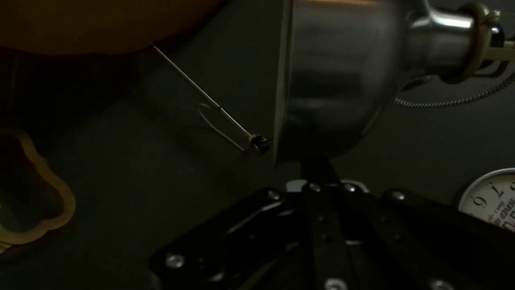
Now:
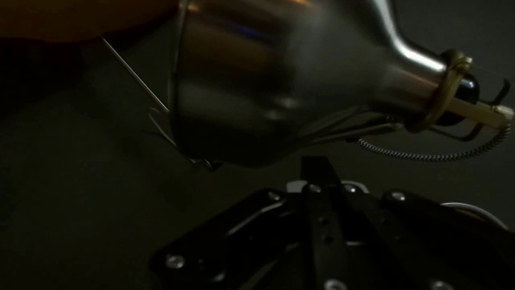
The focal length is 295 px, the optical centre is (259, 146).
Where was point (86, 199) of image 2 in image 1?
[152, 191]
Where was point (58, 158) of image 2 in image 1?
[126, 156]
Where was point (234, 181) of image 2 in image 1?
[281, 165]
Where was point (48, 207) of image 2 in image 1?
[122, 199]
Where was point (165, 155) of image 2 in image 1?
[216, 146]
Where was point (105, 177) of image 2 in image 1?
[166, 170]
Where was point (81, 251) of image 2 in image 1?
[152, 236]
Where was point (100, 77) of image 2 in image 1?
[154, 81]
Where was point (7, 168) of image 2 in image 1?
[86, 168]
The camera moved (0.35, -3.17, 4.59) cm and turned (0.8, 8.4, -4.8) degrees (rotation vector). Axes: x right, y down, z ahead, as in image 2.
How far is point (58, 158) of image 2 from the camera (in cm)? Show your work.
Match in image 1: (126, 156)
Lens distortion: small
Without the rotation = (126, 156) rotated by (-0.8, -8.4, 4.8) degrees = (69, 147)
Disparity in x = 69 - 58 = 11 px
Pixels from centre = 69 - 259 = -190 px
Depth = (focal length × move right - pixels from centre × move ahead) / disparity = (295 × 0.35 - (-190) × 4.59) / 11 = (103.25 - (-872.1)) / 11 = 975.35 / 11 = 88.7 cm
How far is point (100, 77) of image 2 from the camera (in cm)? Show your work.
Match in image 1: (154, 81)
Lens distortion: small
Without the rotation = (154, 81) rotated by (-0.8, -8.4, 4.8) degrees = (109, 70)
Disparity in x = 109 - 100 = 9 px, too small to triangulate
Estimated depth ≈ 93.8 cm
